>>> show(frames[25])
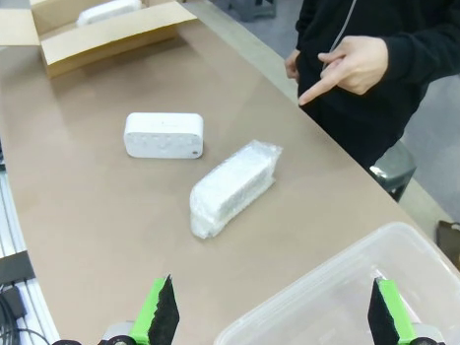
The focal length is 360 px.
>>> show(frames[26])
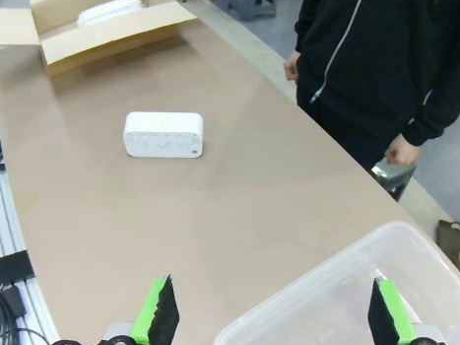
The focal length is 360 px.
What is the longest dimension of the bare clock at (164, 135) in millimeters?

136 millimeters

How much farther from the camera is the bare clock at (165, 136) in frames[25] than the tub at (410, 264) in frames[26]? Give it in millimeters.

93 millimeters

